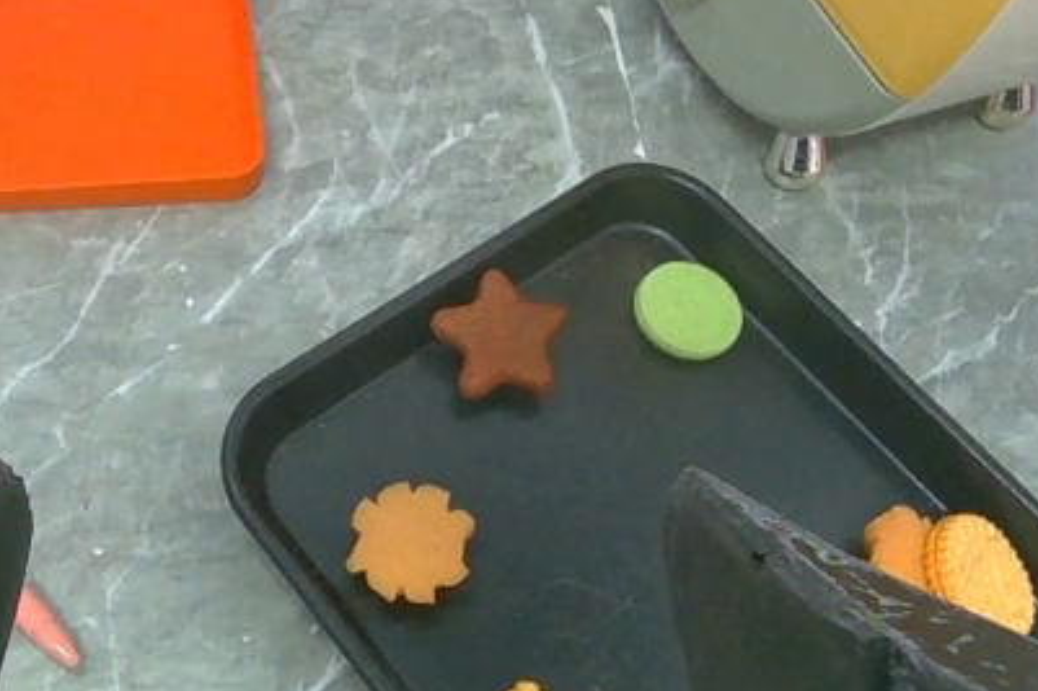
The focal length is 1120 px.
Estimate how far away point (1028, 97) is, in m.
0.54
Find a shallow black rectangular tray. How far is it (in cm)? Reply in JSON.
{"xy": [803, 420], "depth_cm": 44.4}
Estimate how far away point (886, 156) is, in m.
0.52
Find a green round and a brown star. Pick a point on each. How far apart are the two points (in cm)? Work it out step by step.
Green round: pixel (689, 317), depth ~ 45.1 cm
Brown star: pixel (498, 329), depth ~ 42.5 cm
Gap in the image plane ~ 8.0 cm
Depth gap = 45.1 - 42.5 = 2.6 cm
Total distance = sqrt(gap in the image plane**2 + depth gap**2) = sqrt(8.0**2 + 2.6**2) = 8.4 cm
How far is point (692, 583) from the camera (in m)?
0.13
